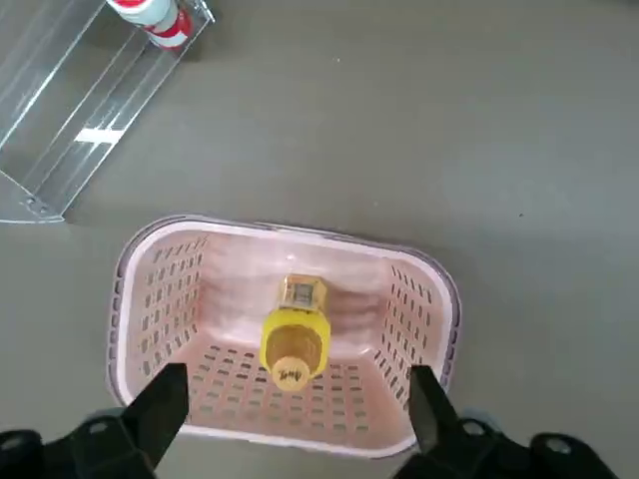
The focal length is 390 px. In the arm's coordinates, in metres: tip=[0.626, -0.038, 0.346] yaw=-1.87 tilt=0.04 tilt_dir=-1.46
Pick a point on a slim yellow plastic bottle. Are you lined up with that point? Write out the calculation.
Slim yellow plastic bottle: pixel (296, 333)
Going straight down, the gripper lands at: (308, 255)
Gap right in the picture ~ -0.009 m
Gap up in the picture ~ -0.041 m
Picture right, in the arm's axes = (cos(yaw), sin(yaw)) = (cos(-1.87), sin(-1.87)) = (-0.295, -0.956)
Picture up, in the arm's axes = (-sin(yaw), cos(yaw)) = (0.956, -0.295)
Move = gap right * picture right + gap up * picture up = -0.009 * (-0.295, -0.956) + (-0.041) * (0.956, -0.295) = (-0.037, 0.021) m
Goal = tip + move = (0.626, -0.038) + (-0.037, 0.021) = (0.589, -0.017) m
Distance to move = sqrt((-0.037)**2 + 0.021**2) = 0.043 m
Lined up (within 0.02 m)? 0.043 >= 0.02, so no
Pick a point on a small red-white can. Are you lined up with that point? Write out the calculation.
Small red-white can: pixel (165, 20)
Going straight down, the gripper lands at: (308, 255)
Gap right in the picture ~ -0.139 m
Gap up in the picture ~ 0.248 m
Picture right, in the arm's axes = (cos(yaw), sin(yaw)) = (cos(-1.87), sin(-1.87)) = (-0.295, -0.956)
Picture up, in the arm's axes = (-sin(yaw), cos(yaw)) = (0.956, -0.295)
Move = gap right * picture right + gap up * picture up = -0.139 * (-0.295, -0.956) + 0.248 * (0.956, -0.295) = (0.278, 0.060) m
Goal = tip + move = (0.626, -0.038) + (0.278, 0.060) = (0.904, 0.022) m
Distance to move = sqrt(0.278**2 + 0.060**2) = 0.284 m
Lined up (within 0.02 m)? 0.284 >= 0.02, so no
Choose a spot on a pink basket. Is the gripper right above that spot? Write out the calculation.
Pink basket: pixel (198, 279)
Going straight down, the gripper lands at: (308, 255)
Gap right in the picture ~ -0.137 m
Gap up in the picture ~ -0.027 m
Picture right, in the arm's axes = (cos(yaw), sin(yaw)) = (cos(-1.87), sin(-1.87)) = (-0.295, -0.956)
Picture up, in the arm's axes = (-sin(yaw), cos(yaw)) = (0.956, -0.295)
Move = gap right * picture right + gap up * picture up = -0.137 * (-0.295, -0.956) + (-0.027) * (0.956, -0.295) = (0.015, 0.139) m
Goal = tip + move = (0.626, -0.038) + (0.015, 0.139) = (0.641, 0.101) m
Distance to move = sqrt(0.015**2 + 0.139**2) = 0.140 m
Lined up (within 0.02 m)? 0.140 >= 0.02, so no
